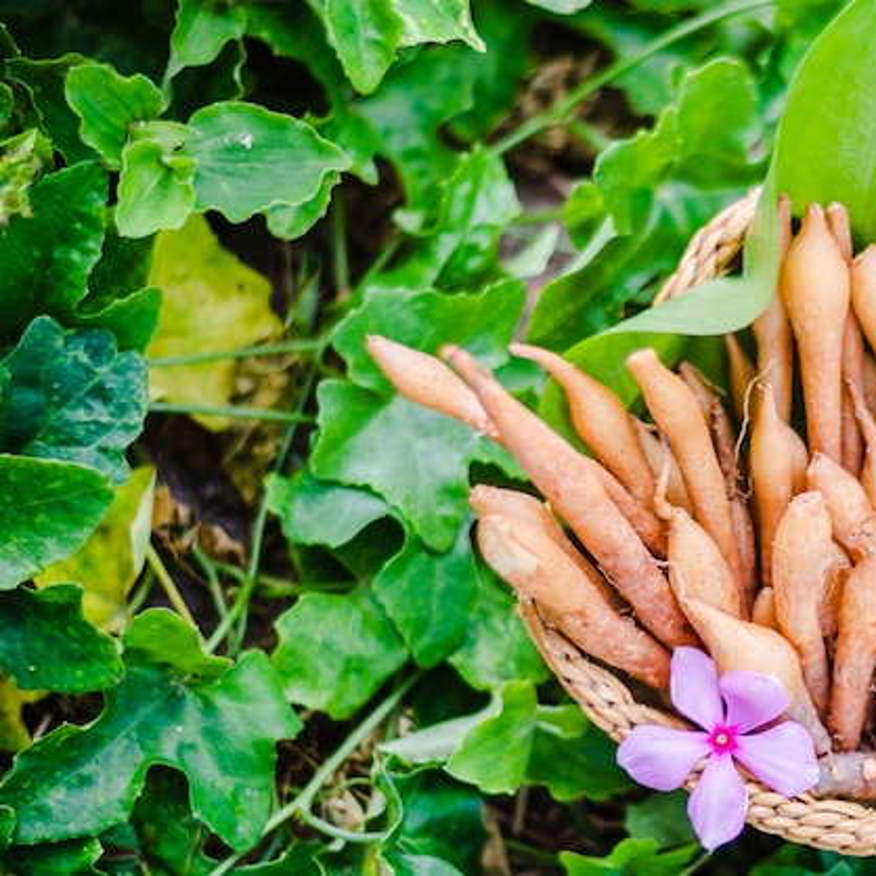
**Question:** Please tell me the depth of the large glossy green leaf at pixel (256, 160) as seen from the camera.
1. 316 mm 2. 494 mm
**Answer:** 2

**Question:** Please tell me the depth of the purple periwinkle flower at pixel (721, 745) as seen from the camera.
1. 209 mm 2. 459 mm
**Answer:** 2

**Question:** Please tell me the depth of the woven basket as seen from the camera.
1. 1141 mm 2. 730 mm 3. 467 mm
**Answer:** 3

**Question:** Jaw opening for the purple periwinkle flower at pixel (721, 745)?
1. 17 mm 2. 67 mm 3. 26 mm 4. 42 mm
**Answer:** 4

